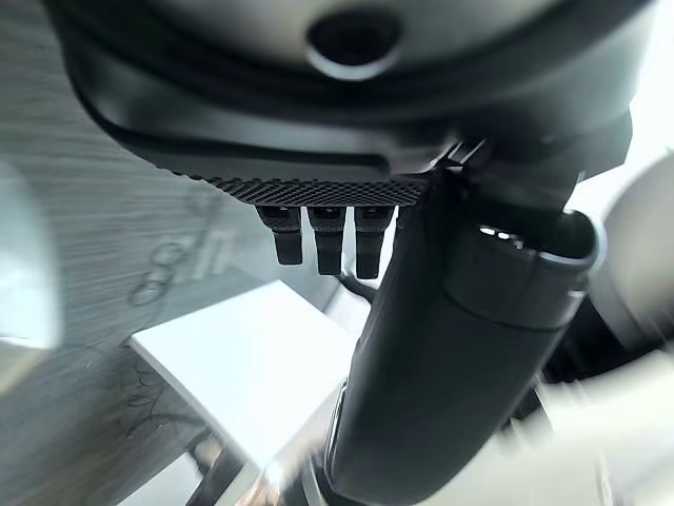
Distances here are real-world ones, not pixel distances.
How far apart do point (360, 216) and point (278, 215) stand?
3.6 cm

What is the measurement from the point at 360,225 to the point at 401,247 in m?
0.093

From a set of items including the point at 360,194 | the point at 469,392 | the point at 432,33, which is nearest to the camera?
the point at 432,33

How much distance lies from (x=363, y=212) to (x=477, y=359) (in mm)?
91

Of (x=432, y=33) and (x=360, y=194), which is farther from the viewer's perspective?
(x=360, y=194)

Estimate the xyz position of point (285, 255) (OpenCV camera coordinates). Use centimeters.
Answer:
(-4.3, -0.7, 20.1)

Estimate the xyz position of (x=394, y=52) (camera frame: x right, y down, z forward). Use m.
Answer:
(0.005, -0.028, 0.042)

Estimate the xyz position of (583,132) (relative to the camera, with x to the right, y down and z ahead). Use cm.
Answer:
(3.4, -2.0, 4.7)

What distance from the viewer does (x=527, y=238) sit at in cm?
5.2

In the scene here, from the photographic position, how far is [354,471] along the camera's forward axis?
83mm

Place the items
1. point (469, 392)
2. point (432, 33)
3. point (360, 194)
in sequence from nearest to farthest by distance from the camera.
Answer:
1. point (432, 33)
2. point (469, 392)
3. point (360, 194)

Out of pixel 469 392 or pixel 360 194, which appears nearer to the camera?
pixel 469 392

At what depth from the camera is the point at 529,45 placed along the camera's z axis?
0.128 feet

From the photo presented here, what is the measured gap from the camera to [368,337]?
0.072 meters

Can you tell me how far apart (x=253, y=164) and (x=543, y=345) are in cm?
6.2

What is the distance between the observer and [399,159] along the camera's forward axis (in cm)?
5.5

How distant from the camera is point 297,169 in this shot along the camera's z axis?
0.061 m

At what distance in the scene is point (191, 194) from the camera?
0.948 m

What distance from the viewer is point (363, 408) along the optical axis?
0.072m

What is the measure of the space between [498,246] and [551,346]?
0.89 inches

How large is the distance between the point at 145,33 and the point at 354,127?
29 mm

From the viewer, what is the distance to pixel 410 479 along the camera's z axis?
0.261 feet
